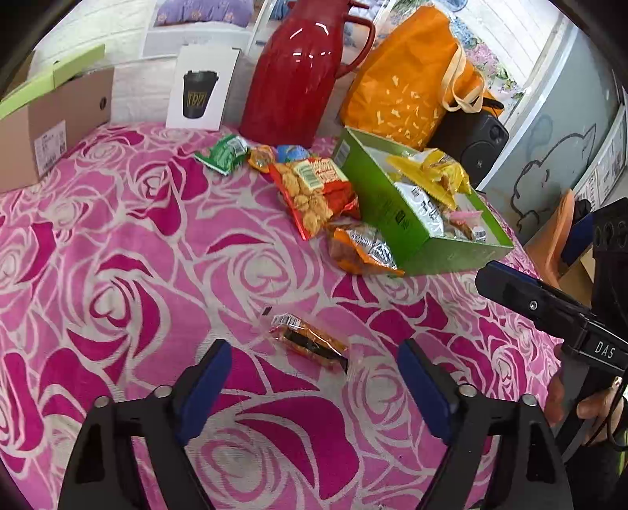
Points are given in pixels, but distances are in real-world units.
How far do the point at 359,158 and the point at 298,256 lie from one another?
0.15 m

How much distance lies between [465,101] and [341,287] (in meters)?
0.51

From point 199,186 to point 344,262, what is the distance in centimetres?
16.6

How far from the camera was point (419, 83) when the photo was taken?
318 millimetres

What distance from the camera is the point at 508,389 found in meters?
0.20

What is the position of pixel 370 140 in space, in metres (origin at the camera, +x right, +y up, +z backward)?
(0.083, 0.202, -0.315)

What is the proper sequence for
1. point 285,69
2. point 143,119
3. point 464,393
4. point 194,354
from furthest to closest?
1. point 143,119
2. point 285,69
3. point 194,354
4. point 464,393

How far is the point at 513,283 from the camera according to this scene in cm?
9.8

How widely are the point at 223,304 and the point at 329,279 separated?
9.1cm

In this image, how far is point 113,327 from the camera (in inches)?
4.57

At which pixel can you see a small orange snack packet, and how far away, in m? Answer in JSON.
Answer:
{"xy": [310, 345], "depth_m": 0.147}

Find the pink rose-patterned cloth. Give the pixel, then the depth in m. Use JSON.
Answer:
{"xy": [118, 275], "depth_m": 0.137}

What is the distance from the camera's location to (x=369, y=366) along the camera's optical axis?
16.8cm

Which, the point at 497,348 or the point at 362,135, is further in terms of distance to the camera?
the point at 362,135

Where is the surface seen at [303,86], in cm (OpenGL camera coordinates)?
(-1.7, 28.0, -27.9)

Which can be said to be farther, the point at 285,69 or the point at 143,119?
the point at 143,119

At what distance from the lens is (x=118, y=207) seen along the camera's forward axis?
16.7cm

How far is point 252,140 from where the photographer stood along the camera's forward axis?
33.1 centimetres

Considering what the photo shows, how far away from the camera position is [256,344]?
0.15m
